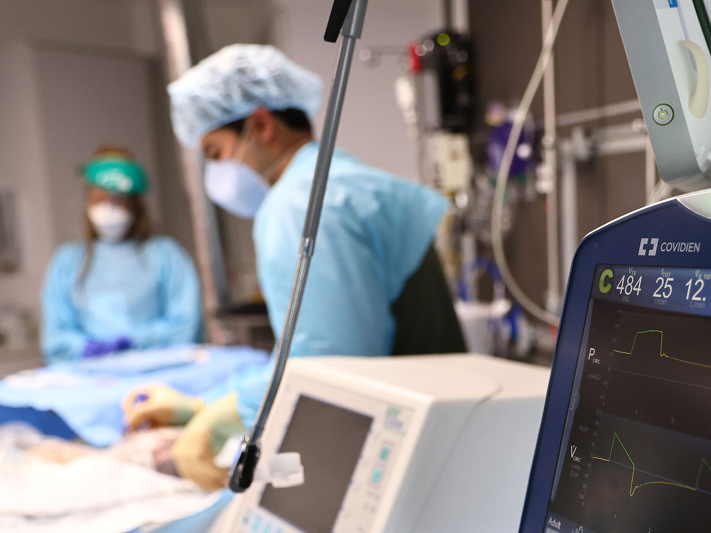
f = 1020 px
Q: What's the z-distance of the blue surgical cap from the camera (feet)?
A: 6.4 feet
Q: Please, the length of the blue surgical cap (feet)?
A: 0.9 feet
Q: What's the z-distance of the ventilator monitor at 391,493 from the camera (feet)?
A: 3.4 feet
